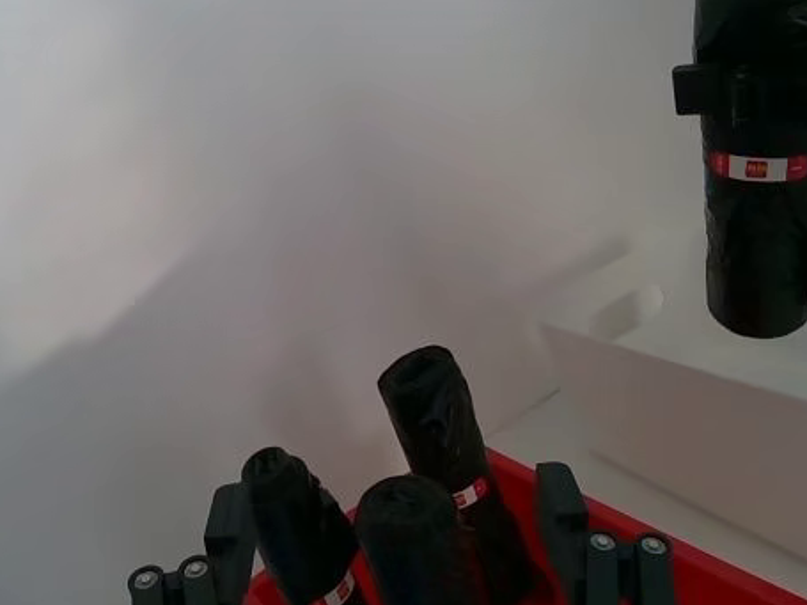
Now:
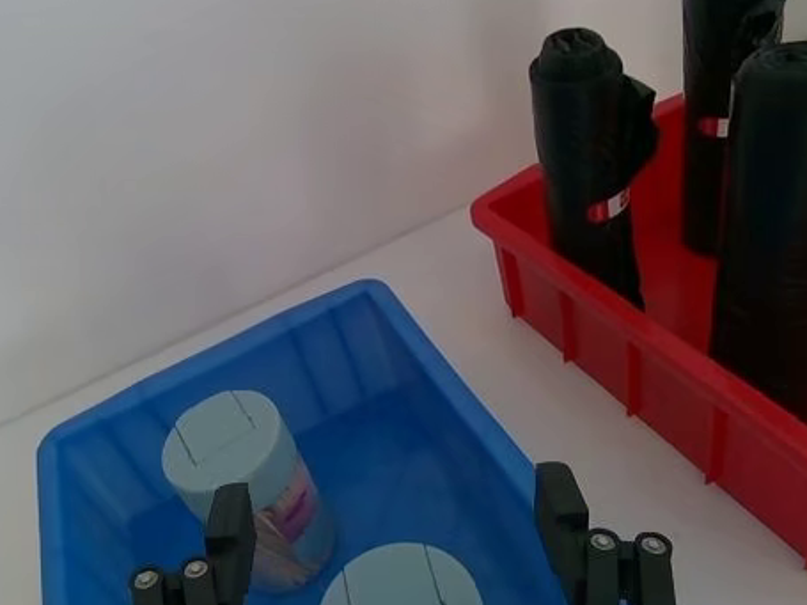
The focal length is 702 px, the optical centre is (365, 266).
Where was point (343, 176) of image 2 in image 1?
[153, 553]
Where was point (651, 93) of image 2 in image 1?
[336, 503]
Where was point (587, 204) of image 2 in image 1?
[307, 603]
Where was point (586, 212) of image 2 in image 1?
out of view
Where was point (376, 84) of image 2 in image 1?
[178, 466]
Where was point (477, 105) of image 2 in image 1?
hidden
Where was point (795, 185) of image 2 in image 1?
out of view
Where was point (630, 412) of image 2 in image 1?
out of view
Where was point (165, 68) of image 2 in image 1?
out of view
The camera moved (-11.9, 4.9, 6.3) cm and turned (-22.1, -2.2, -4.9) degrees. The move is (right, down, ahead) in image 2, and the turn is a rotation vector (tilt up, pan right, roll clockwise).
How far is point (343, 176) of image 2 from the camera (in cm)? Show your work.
Match in image 1: (153, 553)
Lens distortion: small
With the camera's turn undone = (153, 553) rotated by (22.1, 2.2, 4.9) degrees = (185, 250)
Parallax in x = 185 − 343 = -158 px
Pixels from centre = 185 − 365 = -180 px
Depth = (focal length × move right − pixels from centre × move ahead) / parallax = (702 × (-11.9) − (-180) × 6.3) / (-158) = (-8353.8 − (-1134)) / (-158) = -7219.8 / (-158) = 45.7 cm
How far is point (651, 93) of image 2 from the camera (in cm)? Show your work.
Match in image 1: (336, 503)
Lens distortion: small
With the camera's turn undone = (336, 503) rotated by (22.1, 2.2, 4.9) degrees = (356, 222)
Parallax in x = 356 − 651 = -295 px
Pixels from centre = 356 − 365 = -9 px
Depth = (focal length × move right − pixels from centre × move ahead) / parallax = (702 × (-11.9) − (-9) × 6.3) / (-295) = (-8353.8 − (-56.7)) / (-295) = -8297.1 / (-295) = 28.1 cm
